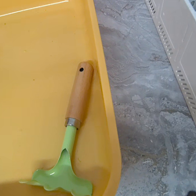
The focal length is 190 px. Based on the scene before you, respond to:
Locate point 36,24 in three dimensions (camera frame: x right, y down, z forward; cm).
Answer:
(-11.1, -12.3, 34.2)

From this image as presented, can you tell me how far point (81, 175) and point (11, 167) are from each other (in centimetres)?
9.1

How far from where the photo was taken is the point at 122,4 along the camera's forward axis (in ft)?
1.139

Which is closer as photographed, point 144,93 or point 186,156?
point 186,156

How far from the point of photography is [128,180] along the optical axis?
0.224 metres

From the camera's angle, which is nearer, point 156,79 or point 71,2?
point 156,79

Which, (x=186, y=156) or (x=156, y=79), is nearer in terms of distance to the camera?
(x=186, y=156)

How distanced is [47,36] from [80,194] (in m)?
0.239

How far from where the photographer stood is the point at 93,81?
0.913ft

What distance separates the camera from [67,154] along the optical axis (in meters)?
0.229

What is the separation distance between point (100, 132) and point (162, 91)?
100mm

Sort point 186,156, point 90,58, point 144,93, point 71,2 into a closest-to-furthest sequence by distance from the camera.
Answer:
point 186,156 < point 144,93 < point 90,58 < point 71,2

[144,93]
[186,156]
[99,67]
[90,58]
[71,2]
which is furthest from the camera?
[71,2]

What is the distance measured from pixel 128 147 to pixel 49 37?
0.699ft

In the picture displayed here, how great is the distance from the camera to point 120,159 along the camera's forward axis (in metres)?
0.165

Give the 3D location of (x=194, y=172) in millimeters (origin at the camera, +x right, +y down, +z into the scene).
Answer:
(108, 78, 220)

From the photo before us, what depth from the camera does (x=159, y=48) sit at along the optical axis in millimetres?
297

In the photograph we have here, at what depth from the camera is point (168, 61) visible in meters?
0.286

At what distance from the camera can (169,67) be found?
0.281m

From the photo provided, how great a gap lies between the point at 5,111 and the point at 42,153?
0.277 ft

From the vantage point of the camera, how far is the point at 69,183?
216 millimetres

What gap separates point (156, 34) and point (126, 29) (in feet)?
0.164

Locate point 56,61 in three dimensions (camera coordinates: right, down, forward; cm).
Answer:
(-6.7, -5.5, 30.3)
